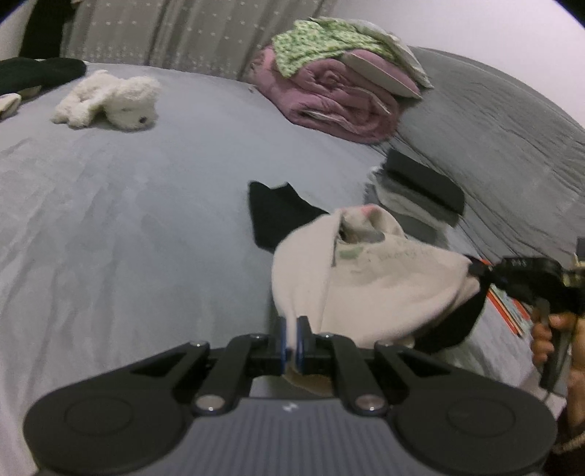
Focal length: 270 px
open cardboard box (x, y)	Can't see any open cardboard box
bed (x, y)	(128, 220)
